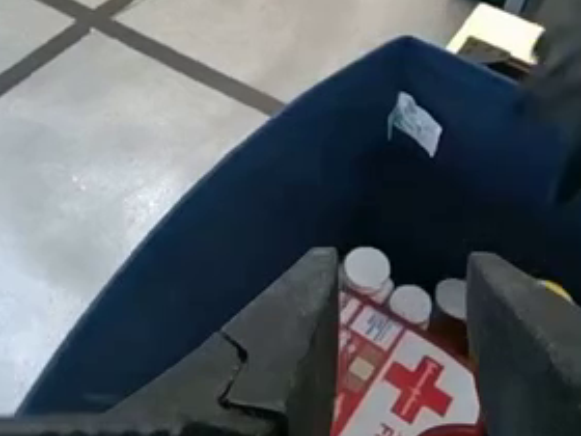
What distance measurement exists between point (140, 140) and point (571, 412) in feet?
6.271

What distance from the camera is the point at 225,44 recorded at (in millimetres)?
2224

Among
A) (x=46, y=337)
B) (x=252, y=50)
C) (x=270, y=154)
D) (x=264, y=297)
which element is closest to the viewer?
(x=264, y=297)

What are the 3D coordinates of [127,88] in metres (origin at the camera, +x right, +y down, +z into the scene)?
(-0.483, -0.392, 2.049)

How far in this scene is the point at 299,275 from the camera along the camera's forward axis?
0.095 metres

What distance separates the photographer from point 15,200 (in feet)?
5.766

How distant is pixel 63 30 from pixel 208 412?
236.3 cm

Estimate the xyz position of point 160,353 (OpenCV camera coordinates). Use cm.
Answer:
(-7.5, 7.9, 40.9)

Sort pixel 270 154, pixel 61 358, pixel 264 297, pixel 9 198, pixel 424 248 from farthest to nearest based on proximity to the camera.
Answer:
pixel 9 198
pixel 424 248
pixel 270 154
pixel 61 358
pixel 264 297

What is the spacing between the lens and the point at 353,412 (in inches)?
19.57

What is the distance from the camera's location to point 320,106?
0.471m

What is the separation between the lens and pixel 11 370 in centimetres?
147.9

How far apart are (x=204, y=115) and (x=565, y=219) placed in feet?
5.187

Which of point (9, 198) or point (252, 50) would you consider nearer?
point (9, 198)

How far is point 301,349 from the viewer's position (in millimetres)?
73

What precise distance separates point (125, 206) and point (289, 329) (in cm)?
173.4

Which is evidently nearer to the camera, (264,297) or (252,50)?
(264,297)

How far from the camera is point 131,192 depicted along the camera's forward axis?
1793 mm

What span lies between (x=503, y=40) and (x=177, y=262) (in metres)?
0.659

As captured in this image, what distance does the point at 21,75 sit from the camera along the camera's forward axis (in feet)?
6.818

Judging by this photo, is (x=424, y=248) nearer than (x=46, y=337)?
Yes

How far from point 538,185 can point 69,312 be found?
1282mm

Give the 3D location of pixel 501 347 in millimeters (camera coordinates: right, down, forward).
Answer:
(27, 17, 86)
